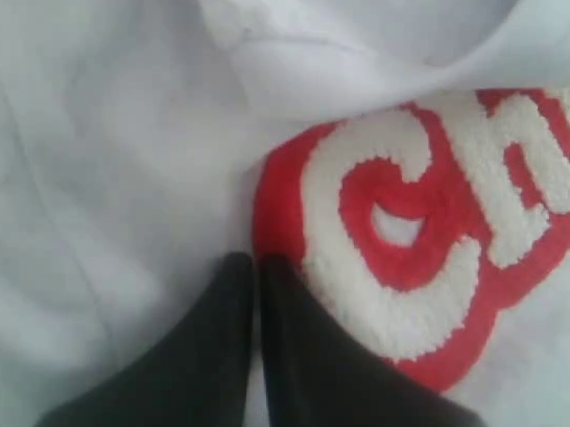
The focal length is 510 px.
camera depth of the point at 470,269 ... 0.154 m.
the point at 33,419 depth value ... 0.107 m.
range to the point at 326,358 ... 0.076 m.
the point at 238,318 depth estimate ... 0.089 m.
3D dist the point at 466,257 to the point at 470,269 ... 0.004 m.
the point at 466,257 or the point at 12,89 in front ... The point at 12,89.
